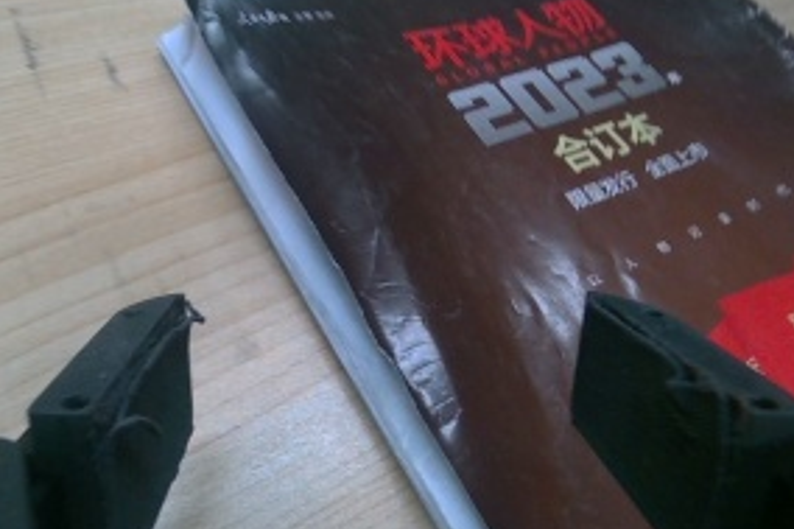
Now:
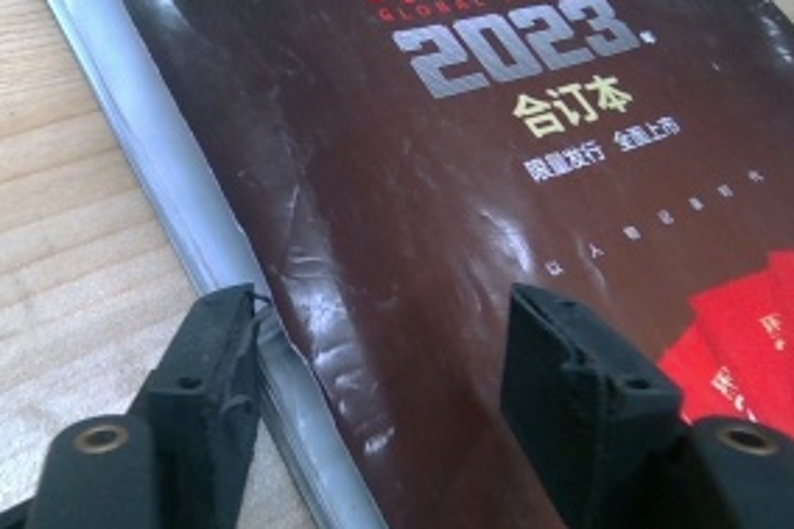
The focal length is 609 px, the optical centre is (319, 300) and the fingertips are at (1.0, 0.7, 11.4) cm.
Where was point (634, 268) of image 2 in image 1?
[666, 277]
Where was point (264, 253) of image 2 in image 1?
[354, 280]
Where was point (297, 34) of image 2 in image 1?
[370, 106]
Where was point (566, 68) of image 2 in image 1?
[600, 110]
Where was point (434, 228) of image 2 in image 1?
[490, 252]
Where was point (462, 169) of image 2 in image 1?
[512, 203]
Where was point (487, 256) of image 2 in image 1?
[536, 272]
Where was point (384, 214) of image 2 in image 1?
[448, 244]
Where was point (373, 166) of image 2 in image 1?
[437, 207]
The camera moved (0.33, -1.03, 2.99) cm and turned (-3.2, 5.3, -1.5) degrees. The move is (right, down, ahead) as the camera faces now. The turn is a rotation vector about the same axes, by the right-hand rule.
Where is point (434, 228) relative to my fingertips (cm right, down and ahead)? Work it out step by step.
Same point in image 1: (490, 252)
Lens distortion: small
With the camera's turn undone = (490, 252) rotated by (3.2, -5.3, 1.5) degrees = (433, 223)
Shift in y = 223 − 228 = -5 px, too small to triangulate
Estimated depth ≈ 12.0 cm
Right of the camera = (x − centre x) × depth ÷ focal length = (434 − 319) × 12.0 ÷ 609 = 2.3 cm
Down from the camera = (y − centre y) × depth ÷ focal length = (228 − 300) × 12.0 ÷ 609 = -1.4 cm
From the fingertips = (right, down, depth) − fingertips = (2.3, -1.4, 12.0) − (1.0, 0.7, 11.4) = (1.3, -2.1, 0.6) cm
Would closing now pinch that exact spot? no
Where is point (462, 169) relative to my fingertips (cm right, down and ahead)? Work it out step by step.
Same point in image 1: (512, 203)
Lens distortion: small
With the camera's turn undone = (512, 203) rotated by (3.2, -5.3, 1.5) degrees = (456, 175)
Shift in x = 456 − 462 = -6 px, too small to triangulate
Estimated depth ≈ 13.5 cm
Right of the camera = (x − centre x) × depth ÷ focal length = (462 − 319) × 13.5 ÷ 609 = 3.2 cm
Down from the camera = (y − centre y) × depth ÷ focal length = (169 − 300) × 13.5 ÷ 609 = -2.9 cm
From the fingertips = (right, down, depth) − fingertips = (3.2, -2.9, 13.5) − (1.0, 0.7, 11.4) = (2.2, -3.6, 2.1) cm
Would closing now pinch that exact spot? no
